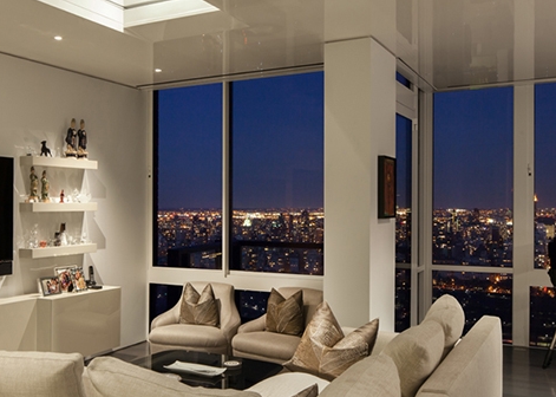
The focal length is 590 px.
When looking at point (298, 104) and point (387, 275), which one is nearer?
point (387, 275)

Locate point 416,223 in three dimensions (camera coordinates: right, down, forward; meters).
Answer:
(1.52, 0.28, 6.49)

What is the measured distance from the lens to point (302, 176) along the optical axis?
605 cm

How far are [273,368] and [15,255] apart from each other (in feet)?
8.40

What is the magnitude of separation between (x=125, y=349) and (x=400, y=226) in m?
3.17

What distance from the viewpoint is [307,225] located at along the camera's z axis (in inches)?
235

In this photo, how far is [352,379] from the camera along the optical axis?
181 centimetres

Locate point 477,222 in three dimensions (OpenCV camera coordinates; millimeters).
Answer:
(2180, 268, 6443)

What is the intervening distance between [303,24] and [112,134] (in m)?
2.82

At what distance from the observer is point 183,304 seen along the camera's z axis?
5.42 metres

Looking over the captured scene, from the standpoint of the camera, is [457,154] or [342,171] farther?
[457,154]

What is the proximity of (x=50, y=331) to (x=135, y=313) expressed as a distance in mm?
1618

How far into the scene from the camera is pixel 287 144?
6117 mm

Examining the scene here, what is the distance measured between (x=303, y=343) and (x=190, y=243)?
324 centimetres

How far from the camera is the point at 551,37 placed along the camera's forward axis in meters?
4.51

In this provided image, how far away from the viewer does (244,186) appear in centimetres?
627

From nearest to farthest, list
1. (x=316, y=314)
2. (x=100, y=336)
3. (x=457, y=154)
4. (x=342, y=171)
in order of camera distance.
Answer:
1. (x=316, y=314)
2. (x=342, y=171)
3. (x=100, y=336)
4. (x=457, y=154)

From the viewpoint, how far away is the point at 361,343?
10.3 feet

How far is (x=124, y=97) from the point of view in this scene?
6.34 m

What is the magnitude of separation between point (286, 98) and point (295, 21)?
6.56ft

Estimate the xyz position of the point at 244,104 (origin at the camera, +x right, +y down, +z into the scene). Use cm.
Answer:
(-35, -99, 624)

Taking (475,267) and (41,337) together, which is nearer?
(41,337)

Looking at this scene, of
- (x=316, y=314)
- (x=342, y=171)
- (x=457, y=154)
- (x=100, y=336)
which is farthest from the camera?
(x=457, y=154)
